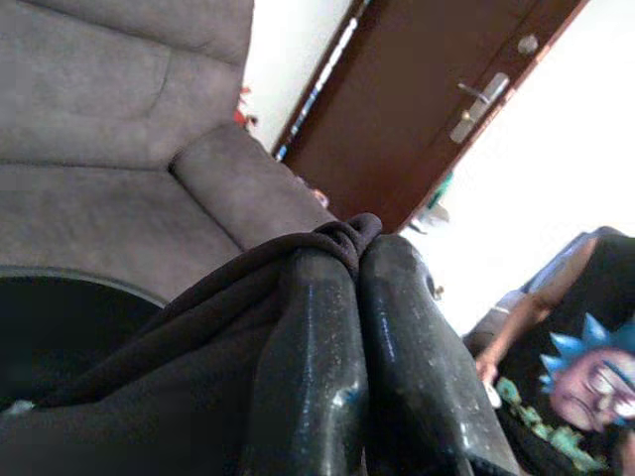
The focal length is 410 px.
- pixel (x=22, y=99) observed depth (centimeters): 66
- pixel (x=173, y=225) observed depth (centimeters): 84
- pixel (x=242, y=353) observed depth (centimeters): 9
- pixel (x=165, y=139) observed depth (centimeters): 90
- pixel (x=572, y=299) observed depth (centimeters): 88
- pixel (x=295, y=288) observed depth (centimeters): 7
